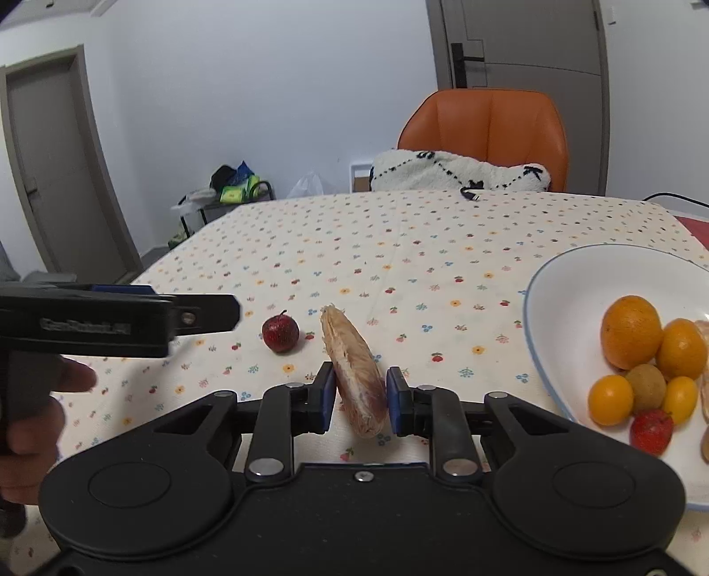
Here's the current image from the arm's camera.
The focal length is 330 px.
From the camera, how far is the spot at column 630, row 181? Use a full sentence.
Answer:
In this image, the depth of the spot at column 630, row 181 is roughly 1056 mm.
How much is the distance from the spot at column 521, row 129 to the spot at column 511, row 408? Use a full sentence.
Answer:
Measured in 3D, the distance from the spot at column 521, row 129 to the spot at column 511, row 408 is 855 mm.
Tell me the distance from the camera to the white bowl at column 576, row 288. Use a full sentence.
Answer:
The image puts the white bowl at column 576, row 288 at a depth of 189 mm.
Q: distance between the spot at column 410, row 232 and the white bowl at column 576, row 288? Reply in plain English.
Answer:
Straight-line distance, the spot at column 410, row 232 to the white bowl at column 576, row 288: 196 mm.
